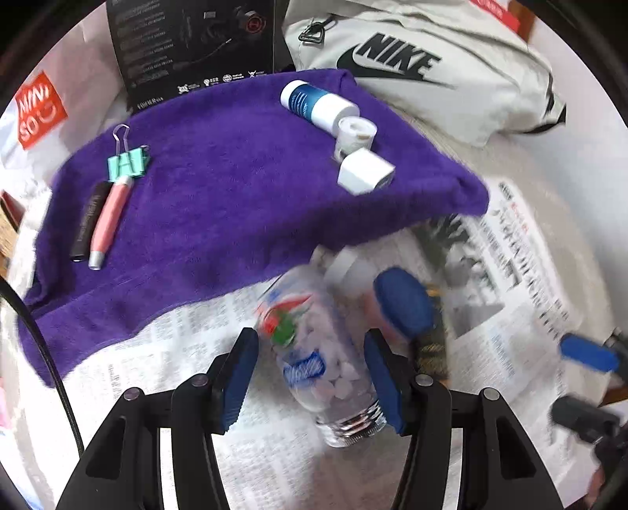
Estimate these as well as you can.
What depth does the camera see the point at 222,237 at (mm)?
around 103 mm
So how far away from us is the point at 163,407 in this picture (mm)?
around 63 mm
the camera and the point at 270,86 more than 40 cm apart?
no
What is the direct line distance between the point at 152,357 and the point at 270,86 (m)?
around 0.268 m
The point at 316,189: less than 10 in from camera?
yes
